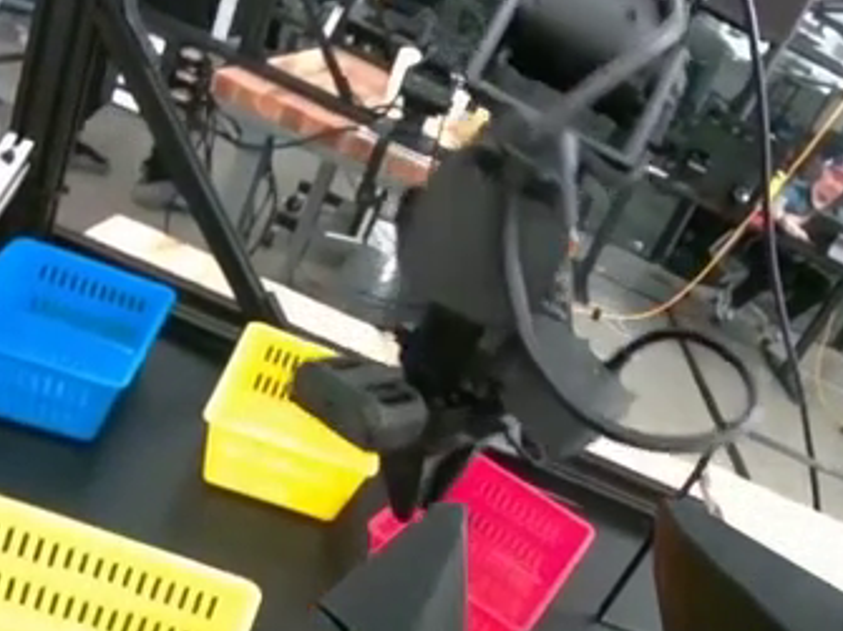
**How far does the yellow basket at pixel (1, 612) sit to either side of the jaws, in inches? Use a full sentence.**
The arm's lateral step to align the jaws with the yellow basket at pixel (1, 612) is 9.9 inches left.

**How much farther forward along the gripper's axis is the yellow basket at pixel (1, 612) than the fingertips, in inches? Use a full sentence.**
In the gripper's forward direction, the gap from the tips to the yellow basket at pixel (1, 612) measures 9.3 inches.

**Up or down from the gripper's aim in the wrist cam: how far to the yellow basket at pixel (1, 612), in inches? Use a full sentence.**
According to the wrist camera, the yellow basket at pixel (1, 612) sits relative to the claw's center line at 6.8 inches down.

